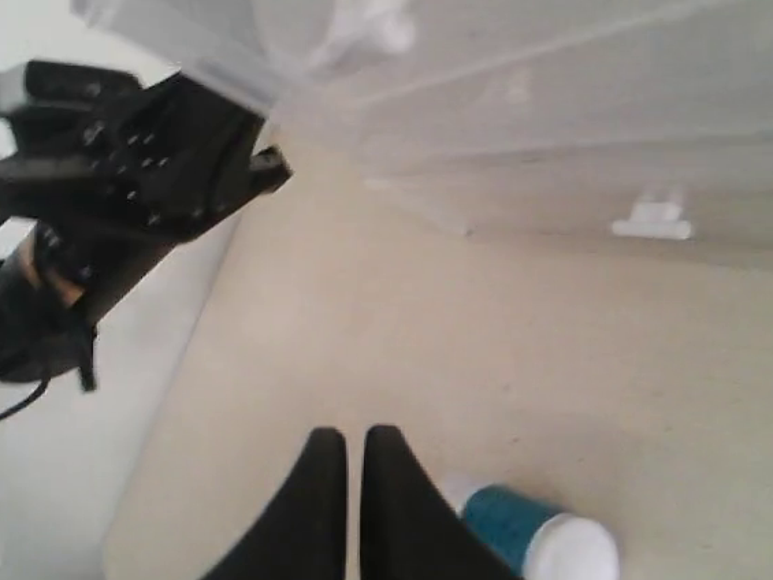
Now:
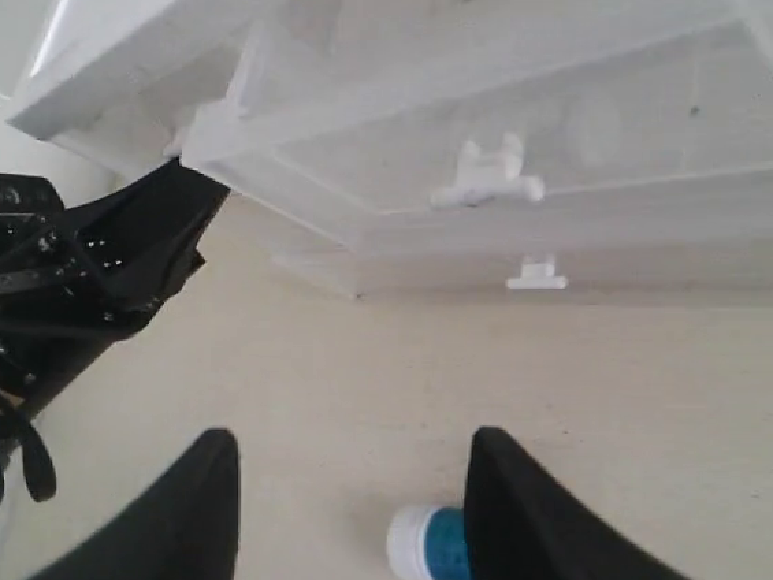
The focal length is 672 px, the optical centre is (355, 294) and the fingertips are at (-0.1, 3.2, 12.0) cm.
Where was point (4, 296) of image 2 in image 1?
[14, 181]
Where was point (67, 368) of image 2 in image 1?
[126, 268]
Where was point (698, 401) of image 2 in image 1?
out of view
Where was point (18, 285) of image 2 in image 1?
[33, 172]
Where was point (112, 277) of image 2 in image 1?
[147, 176]
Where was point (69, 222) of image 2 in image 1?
[112, 114]
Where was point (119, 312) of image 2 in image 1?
[164, 216]
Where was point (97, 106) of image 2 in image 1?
out of view
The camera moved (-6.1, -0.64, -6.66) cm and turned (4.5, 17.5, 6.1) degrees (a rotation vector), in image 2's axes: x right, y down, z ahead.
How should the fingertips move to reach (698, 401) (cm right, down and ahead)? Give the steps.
In image 1: out of view, so can't triangulate
Depth ~ 28.1 cm
Right of the camera ~ 14.2 cm
Down from the camera ~ 4.4 cm
Offset = (right, down, depth) - fingertips = (14.2, 4.4, 28.1) - (-0.1, 3.2, 12.0) = (14.3, 1.2, 16.1) cm
Would the fingertips close on that exact spot? no
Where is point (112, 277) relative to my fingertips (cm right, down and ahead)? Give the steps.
In image 1: (147, 176)
Lens distortion: small
With the camera's turn undone = (147, 176) rotated by (-4.5, -17.5, -6.1) degrees = (-117, 254)
Disparity in x = -117 - 112 = -229 px
Pixels from centre = -117 - 355 = -472 px
Depth = (focal length * move right - pixels from centre * move ahead) / disparity = (672 * (-6.1) - (-472) * (-6.66)) / (-229) = (-4099.2 - 3143.52) / (-229) = -7242.72 / (-229) = 31.6 cm
Right of the camera = (x - centre x) * depth / focal length = (112 - 355) * 31.6 / 672 = -11.4 cm
Down from the camera = (y - centre y) * depth / focal length = (277 - 294) * 31.6 / 672 = -0.8 cm
Offset = (right, down, depth) - fingertips = (-11.4, -0.8, 31.6) - (-0.1, 3.2, 12.0) = (-11.3, -4.0, 19.6) cm
Would the fingertips close on that exact spot? no
